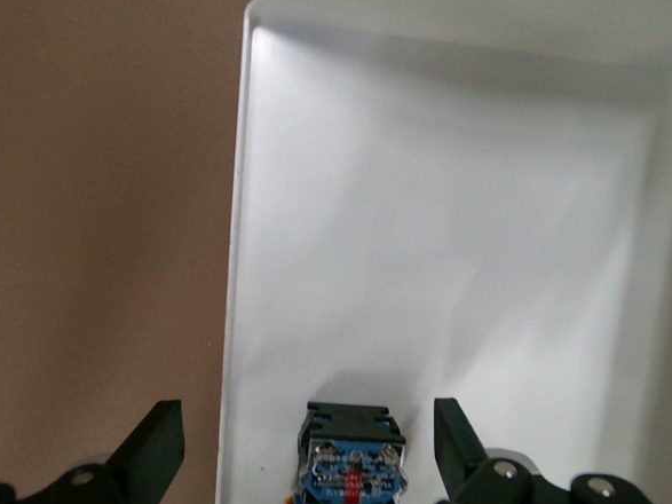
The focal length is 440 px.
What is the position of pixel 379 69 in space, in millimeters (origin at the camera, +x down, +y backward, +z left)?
(-66, -158, -16)

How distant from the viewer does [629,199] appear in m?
0.173

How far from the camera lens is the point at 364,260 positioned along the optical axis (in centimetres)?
16.7

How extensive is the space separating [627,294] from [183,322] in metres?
0.265

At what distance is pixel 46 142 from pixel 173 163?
8.2 centimetres

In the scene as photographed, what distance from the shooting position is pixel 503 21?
0.140 m

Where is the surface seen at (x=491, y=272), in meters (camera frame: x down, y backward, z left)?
(0.008, -0.172, -0.061)

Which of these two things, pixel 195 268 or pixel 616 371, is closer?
pixel 616 371

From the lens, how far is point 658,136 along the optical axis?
16.9cm

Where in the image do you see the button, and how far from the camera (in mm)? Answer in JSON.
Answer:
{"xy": [352, 466], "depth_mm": 147}

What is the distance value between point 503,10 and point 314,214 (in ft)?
0.292

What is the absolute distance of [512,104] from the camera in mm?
165

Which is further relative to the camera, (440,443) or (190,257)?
(190,257)

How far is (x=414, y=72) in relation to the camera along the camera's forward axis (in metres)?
0.160

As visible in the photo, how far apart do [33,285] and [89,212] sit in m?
0.064

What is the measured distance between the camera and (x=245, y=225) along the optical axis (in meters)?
0.159

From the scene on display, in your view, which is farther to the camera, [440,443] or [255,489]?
[255,489]

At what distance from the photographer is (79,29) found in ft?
0.918
